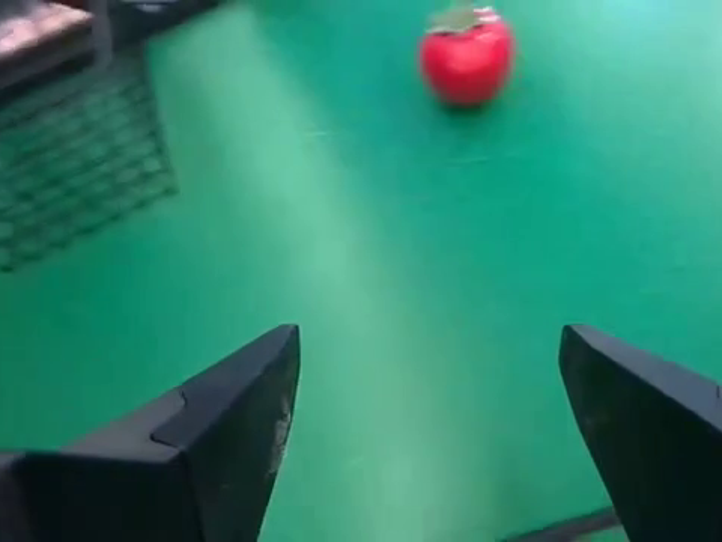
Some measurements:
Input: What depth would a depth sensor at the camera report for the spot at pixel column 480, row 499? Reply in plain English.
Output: Looking through the camera, the spot at pixel column 480, row 499 is about 0.251 metres away.
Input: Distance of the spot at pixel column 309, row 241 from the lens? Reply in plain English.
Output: The spot at pixel column 309, row 241 has a depth from the camera of 0.368 metres.
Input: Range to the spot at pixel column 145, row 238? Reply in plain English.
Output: The range from the camera to the spot at pixel column 145, row 238 is 0.422 metres.
